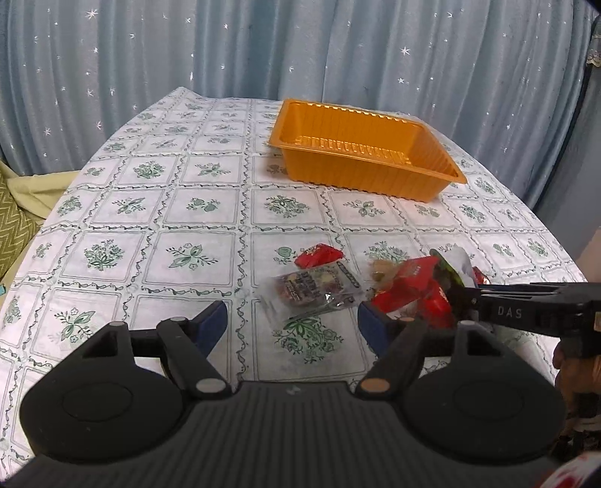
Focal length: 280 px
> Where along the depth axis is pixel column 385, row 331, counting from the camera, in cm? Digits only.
10.1
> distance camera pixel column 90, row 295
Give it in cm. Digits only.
20.4
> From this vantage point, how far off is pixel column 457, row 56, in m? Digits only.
0.721
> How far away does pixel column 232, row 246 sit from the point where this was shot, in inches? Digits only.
10.8
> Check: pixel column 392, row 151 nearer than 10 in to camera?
nope
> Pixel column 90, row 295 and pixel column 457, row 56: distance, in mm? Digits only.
1174
